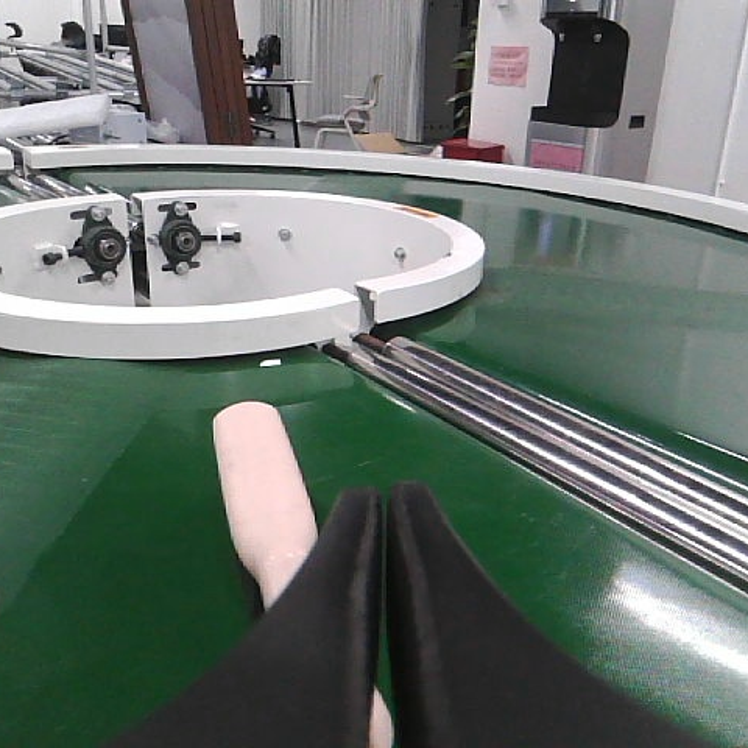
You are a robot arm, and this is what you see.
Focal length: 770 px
fingertip distance (the broom) ... 24.5 cm
